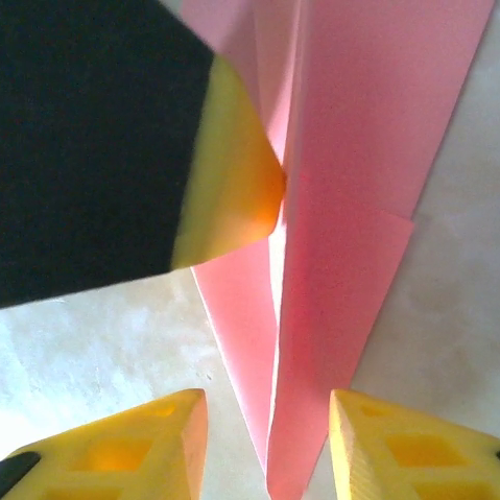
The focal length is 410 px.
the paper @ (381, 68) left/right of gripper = right
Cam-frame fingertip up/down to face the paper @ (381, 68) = up
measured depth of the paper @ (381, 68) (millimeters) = 106
